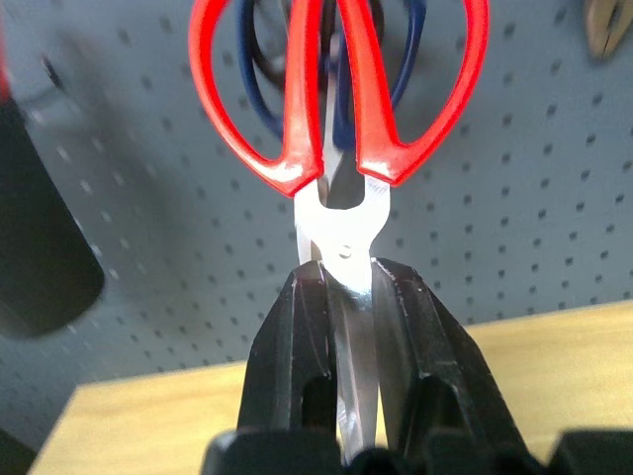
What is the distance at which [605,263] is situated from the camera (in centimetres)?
27.7

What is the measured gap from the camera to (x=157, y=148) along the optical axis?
0.238m

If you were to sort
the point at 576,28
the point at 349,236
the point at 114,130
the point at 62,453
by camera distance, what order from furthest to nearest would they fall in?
the point at 62,453 > the point at 114,130 > the point at 576,28 > the point at 349,236

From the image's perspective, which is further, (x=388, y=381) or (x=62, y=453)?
(x=62, y=453)

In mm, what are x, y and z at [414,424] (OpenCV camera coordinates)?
(18, 33, 69)

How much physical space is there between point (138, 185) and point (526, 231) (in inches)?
10.34

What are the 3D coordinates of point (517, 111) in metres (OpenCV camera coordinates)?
(0.113, -0.072, 0.215)

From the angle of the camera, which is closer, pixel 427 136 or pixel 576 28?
pixel 427 136

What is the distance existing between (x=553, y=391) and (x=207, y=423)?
26.4 centimetres

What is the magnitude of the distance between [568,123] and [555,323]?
0.161 m

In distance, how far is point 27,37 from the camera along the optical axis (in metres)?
0.200

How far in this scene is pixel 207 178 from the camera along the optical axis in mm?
250

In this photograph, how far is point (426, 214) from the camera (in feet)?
0.849

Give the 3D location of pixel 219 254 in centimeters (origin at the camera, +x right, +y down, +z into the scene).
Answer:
(-7.2, 1.1, 28.9)

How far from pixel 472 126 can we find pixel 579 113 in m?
0.058

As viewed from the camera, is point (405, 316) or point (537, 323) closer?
point (405, 316)

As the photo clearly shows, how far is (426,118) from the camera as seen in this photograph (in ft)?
0.719

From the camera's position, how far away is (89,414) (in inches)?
14.09

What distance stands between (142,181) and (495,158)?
222 mm

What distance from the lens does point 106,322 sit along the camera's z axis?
343 mm

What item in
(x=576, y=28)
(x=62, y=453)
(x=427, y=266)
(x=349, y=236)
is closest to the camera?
(x=349, y=236)

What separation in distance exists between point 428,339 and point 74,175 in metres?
0.260

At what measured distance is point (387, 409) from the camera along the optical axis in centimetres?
8.1
